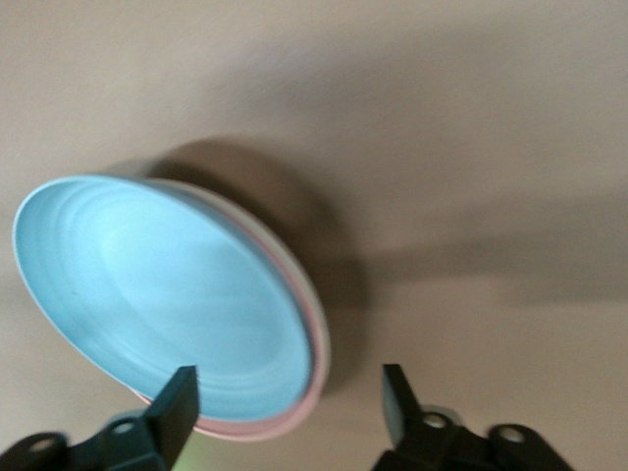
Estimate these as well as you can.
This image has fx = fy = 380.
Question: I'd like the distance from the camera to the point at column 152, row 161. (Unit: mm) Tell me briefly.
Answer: Estimated at 240mm.

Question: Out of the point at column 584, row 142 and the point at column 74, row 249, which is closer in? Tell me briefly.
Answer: It's the point at column 584, row 142.

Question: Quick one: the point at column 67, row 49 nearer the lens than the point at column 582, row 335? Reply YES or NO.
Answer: NO

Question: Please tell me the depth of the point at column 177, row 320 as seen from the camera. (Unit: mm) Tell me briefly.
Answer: Around 268mm.

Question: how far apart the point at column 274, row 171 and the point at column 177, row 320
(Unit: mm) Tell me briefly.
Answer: Roughly 134mm in a straight line.

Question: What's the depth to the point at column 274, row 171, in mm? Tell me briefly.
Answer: Somewhere near 212mm.

